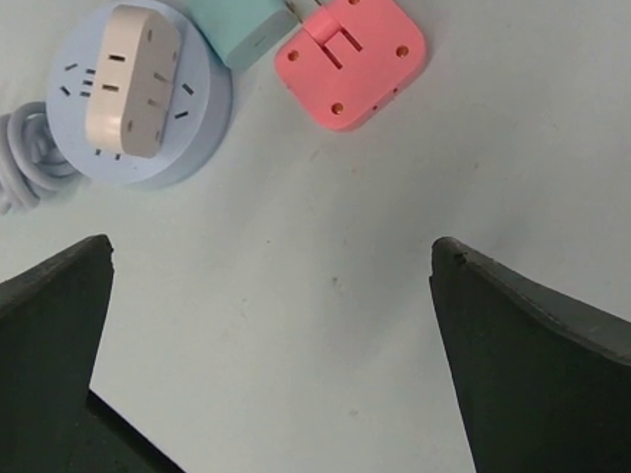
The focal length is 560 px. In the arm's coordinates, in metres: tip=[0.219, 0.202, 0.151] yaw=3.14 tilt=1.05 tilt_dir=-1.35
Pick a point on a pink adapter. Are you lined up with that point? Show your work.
Pink adapter: at (359, 49)
Where the gripper would land if lowered vertically: (373, 246)
Error right in the picture ≈ 0.000 m
Error up in the picture ≈ 0.094 m
Picture right, in the arm's axes = (cos(yaw), sin(yaw)) = (cos(3.14), sin(3.14)) = (-1.000, 0.002)
Picture up, in the arm's axes = (-sin(yaw), cos(yaw)) = (-0.002, -1.000)
Move = error right * picture right + error up * picture up = 0.000 * (-1.000, 0.002) + 0.094 * (-0.002, -1.000) = (0.000, -0.094) m
New position = tip + move = (0.219, 0.202) + (0.000, -0.094) = (0.219, 0.108) m
Length of the move = sqrt(0.000^2 + (-0.094)^2) = 0.094 m
Lined up (within 0.02 m)? 0.094 >= 0.02, so no
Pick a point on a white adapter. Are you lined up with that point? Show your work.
White adapter: at (142, 43)
Where the gripper would land if lowered vertically: (373, 246)
Error right in the picture ≈ -0.077 m
Error up in the picture ≈ 0.085 m
Picture right, in the arm's axes = (cos(yaw), sin(yaw)) = (cos(3.14), sin(3.14)) = (-1.000, 0.002)
Picture up, in the arm's axes = (-sin(yaw), cos(yaw)) = (-0.002, -1.000)
Move = error right * picture right + error up * picture up = -0.077 * (-1.000, 0.002) + 0.085 * (-0.002, -1.000) = (0.077, -0.085) m
New position = tip + move = (0.219, 0.202) + (0.077, -0.085) = (0.296, 0.117) m
Length of the move = sqrt(0.077^2 + (-0.085)^2) = 0.115 m
Lined up (within 0.02 m)? 0.115 >= 0.02, so no
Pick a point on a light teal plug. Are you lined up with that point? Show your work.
Light teal plug: at (237, 10)
Where the gripper would land if lowered vertically: (373, 246)
Error right in the picture ≈ -0.057 m
Error up in the picture ≈ 0.116 m
Picture right, in the arm's axes = (cos(yaw), sin(yaw)) = (cos(3.14), sin(3.14)) = (-1.000, 0.002)
Picture up, in the arm's axes = (-sin(yaw), cos(yaw)) = (-0.002, -1.000)
Move = error right * picture right + error up * picture up = -0.057 * (-1.000, 0.002) + 0.116 * (-0.002, -1.000) = (0.057, -0.116) m
New position = tip + move = (0.219, 0.202) + (0.057, -0.116) = (0.276, 0.086) m
Length of the move = sqrt(0.057^2 + (-0.116)^2) = 0.129 m
Lined up (within 0.02 m)? 0.129 >= 0.02, so no
